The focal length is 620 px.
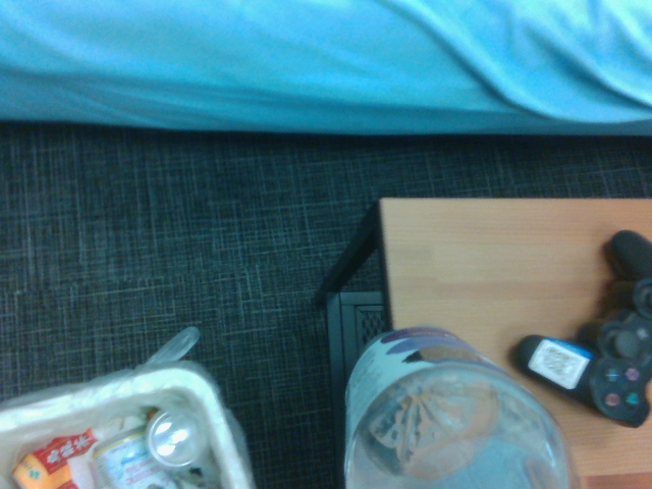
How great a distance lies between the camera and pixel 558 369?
451 millimetres

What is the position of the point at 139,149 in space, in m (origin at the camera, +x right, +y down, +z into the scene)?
(-0.305, -0.145, 1.006)

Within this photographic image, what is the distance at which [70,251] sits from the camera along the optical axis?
0.96m

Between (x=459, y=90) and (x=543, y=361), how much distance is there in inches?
12.78

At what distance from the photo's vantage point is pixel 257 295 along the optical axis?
97.9cm

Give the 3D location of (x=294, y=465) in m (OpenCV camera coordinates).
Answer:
(-0.049, 0.340, 0.931)

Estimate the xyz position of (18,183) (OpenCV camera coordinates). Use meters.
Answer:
(-0.479, -0.085, 0.969)

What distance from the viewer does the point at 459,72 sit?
0.63 m

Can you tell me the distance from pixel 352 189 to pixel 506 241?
564 millimetres

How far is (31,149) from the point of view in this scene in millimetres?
983

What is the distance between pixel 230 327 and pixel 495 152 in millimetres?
551

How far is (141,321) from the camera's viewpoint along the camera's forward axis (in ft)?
3.11

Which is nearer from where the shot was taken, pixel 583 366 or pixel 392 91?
pixel 583 366

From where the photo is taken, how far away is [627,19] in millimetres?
574

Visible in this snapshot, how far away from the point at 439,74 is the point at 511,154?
51.1 centimetres

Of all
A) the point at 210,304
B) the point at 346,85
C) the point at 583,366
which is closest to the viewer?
the point at 583,366

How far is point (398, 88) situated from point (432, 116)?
3.07 inches

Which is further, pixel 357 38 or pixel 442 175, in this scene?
pixel 442 175

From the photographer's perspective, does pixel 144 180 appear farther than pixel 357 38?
Yes

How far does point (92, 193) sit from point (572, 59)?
0.72 metres

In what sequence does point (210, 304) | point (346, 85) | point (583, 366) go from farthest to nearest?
point (210, 304)
point (346, 85)
point (583, 366)

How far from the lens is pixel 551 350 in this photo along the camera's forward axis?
0.45 meters

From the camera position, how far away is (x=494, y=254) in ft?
1.61
